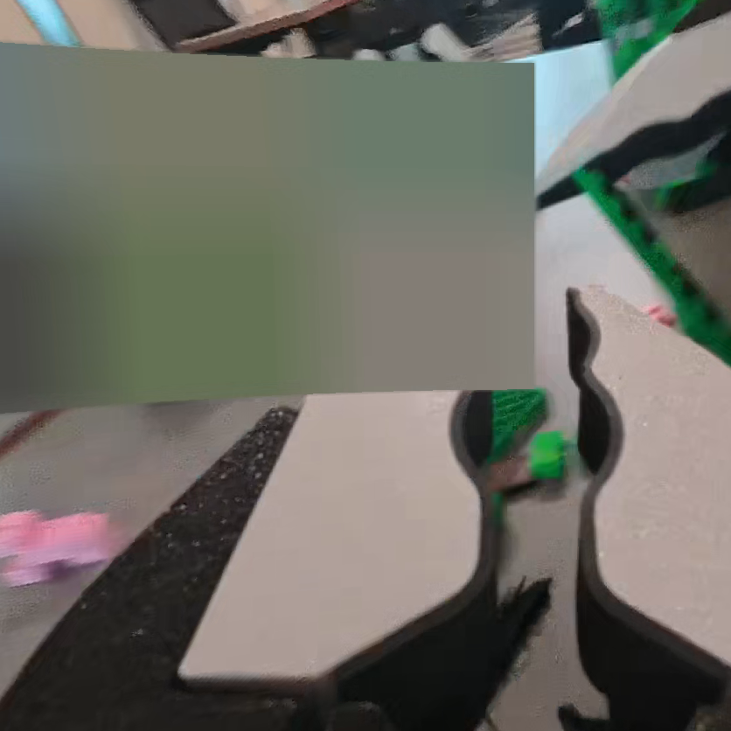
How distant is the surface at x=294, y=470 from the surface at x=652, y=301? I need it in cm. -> ~25.7cm
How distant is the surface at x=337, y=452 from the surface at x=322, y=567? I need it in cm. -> ~1.8cm
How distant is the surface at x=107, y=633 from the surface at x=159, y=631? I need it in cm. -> ~0.5cm
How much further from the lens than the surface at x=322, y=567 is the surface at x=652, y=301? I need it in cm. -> ~22.4cm
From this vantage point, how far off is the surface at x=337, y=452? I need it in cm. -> ~9.2cm
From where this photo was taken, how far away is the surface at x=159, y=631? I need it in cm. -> ~7.4cm
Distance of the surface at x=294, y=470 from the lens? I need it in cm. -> ~9.0cm
